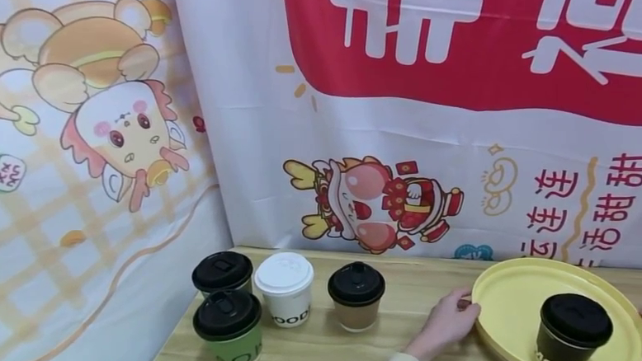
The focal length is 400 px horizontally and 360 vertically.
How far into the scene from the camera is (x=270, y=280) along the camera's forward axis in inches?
24.76

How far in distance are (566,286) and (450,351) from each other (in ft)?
0.793

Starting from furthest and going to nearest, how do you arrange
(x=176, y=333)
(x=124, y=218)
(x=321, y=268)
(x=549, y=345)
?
1. (x=321, y=268)
2. (x=176, y=333)
3. (x=124, y=218)
4. (x=549, y=345)

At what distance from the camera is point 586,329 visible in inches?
17.93

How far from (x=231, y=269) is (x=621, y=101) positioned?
0.666 m

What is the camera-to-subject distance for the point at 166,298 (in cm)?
71.5

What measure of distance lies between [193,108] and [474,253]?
628 millimetres

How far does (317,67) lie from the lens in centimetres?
63.9

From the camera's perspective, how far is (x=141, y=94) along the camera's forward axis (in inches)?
25.58

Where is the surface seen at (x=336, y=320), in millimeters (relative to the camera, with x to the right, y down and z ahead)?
(26, 265, 674)

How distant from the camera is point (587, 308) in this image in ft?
1.573

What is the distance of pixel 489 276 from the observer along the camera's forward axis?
2.107 ft

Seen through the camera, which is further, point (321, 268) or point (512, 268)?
point (321, 268)

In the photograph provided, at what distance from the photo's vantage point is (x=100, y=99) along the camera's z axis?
0.579 meters

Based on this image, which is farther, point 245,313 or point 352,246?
point 352,246

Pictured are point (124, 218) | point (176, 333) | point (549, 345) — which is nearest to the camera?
point (549, 345)

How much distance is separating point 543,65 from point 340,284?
483 millimetres

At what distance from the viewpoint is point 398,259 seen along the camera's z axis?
0.795 m

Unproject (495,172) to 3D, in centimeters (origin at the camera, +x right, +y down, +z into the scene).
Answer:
(31.3, -1.7, 67.8)

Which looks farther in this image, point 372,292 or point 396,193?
point 396,193

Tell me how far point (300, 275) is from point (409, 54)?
412 mm

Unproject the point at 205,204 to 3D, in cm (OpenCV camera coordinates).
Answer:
(-22.1, 5.3, 81.5)

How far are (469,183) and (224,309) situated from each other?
1.520 feet
